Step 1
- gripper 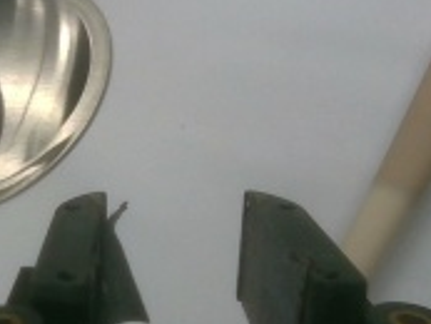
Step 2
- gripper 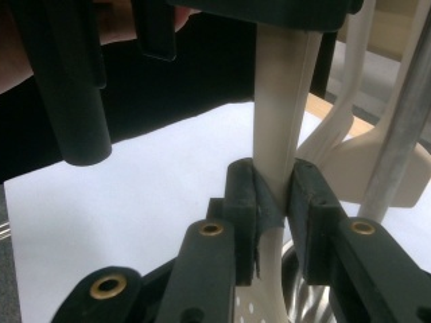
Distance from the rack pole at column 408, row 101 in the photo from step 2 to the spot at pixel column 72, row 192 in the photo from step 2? Somewhere around 41.3 centimetres.
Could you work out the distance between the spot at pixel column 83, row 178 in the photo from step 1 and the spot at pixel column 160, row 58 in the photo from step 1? Roughly 6.9 centimetres.
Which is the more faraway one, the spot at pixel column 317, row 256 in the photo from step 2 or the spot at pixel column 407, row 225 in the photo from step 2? The spot at pixel column 407, row 225 in the photo from step 2 lies farther out.
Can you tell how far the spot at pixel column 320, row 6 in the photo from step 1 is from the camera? About 25.6 centimetres.
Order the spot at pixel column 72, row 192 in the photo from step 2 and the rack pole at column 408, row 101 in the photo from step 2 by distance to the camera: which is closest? That would be the rack pole at column 408, row 101 in the photo from step 2.
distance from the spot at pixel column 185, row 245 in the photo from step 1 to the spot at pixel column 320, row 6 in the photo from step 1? Best guess: 12.4 centimetres.
